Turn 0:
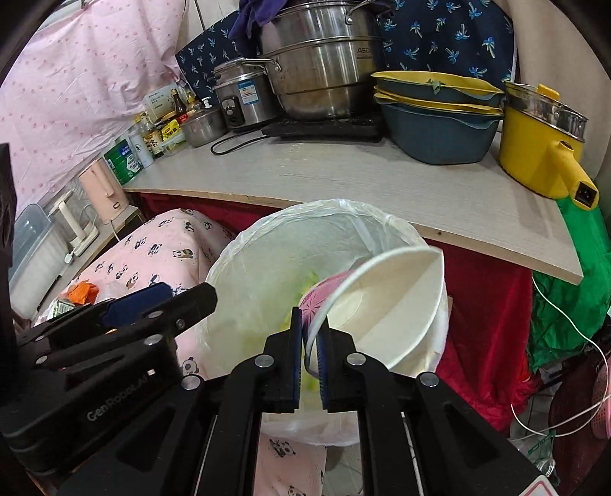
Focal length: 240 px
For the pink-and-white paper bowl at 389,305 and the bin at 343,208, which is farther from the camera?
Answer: The bin.
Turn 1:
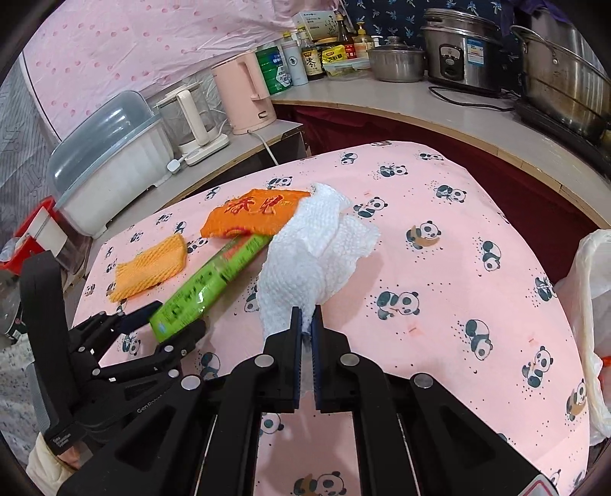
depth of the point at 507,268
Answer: 15.6 centimetres.
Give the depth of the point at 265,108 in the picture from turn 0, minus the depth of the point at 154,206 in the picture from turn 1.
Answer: 13.9 centimetres.
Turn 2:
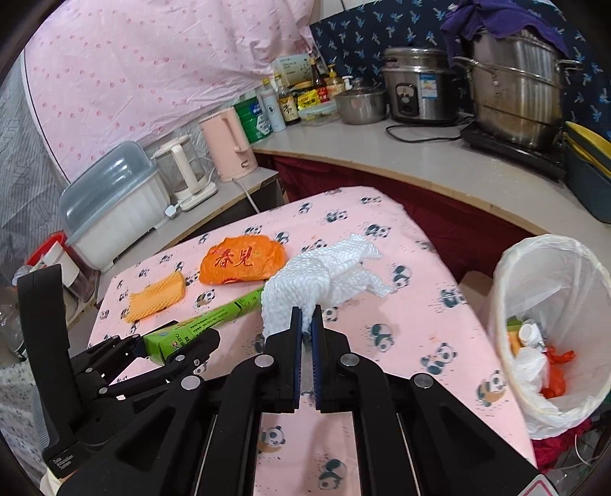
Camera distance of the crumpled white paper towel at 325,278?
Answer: 13.0 centimetres.
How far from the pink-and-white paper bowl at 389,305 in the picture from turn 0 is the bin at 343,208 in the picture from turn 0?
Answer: 15.5 centimetres.
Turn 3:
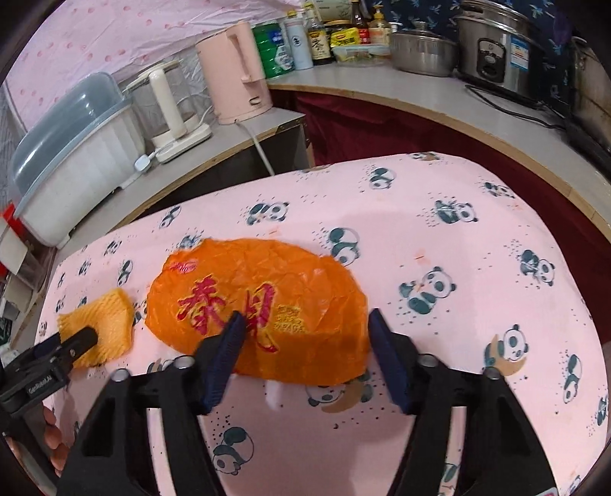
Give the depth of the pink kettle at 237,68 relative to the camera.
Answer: 38.0 centimetres.
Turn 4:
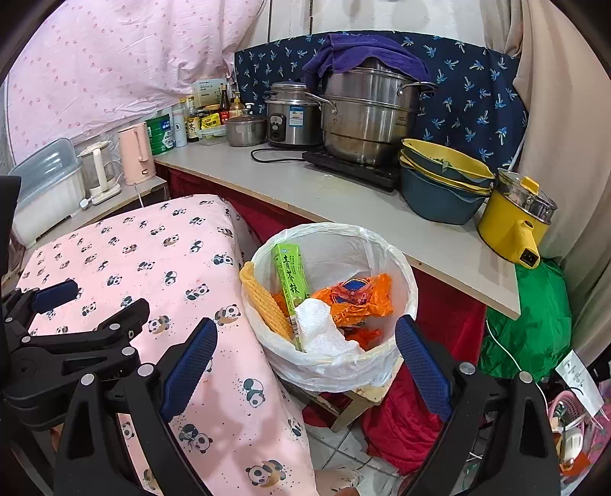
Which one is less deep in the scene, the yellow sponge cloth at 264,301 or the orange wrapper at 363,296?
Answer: The yellow sponge cloth.
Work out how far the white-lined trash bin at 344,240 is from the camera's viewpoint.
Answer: 42.0 centimetres.
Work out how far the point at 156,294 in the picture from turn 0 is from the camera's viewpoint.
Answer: 13.8 centimetres.
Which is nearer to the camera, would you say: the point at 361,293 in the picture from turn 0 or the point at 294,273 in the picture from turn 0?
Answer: The point at 361,293 in the picture from turn 0.
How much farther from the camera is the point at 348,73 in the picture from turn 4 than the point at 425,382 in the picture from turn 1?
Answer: 37.4 centimetres.
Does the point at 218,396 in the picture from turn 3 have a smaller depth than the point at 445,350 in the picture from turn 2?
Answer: Yes.
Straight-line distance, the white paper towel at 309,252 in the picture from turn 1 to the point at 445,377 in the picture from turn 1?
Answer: 12.8 centimetres.
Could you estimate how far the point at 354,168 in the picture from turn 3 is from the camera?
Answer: 21.1 centimetres.
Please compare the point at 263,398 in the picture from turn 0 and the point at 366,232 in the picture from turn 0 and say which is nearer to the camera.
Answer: The point at 263,398 in the picture from turn 0.
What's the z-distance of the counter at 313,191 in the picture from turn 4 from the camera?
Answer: 53.5 centimetres.
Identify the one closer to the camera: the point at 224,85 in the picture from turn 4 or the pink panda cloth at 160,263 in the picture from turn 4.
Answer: The pink panda cloth at 160,263 in the picture from turn 4.
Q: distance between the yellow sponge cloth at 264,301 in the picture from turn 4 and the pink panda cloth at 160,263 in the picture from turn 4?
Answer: 21.8 centimetres.
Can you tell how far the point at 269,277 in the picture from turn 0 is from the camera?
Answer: 32.9 centimetres.
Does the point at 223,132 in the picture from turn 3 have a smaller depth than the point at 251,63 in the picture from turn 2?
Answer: Yes.
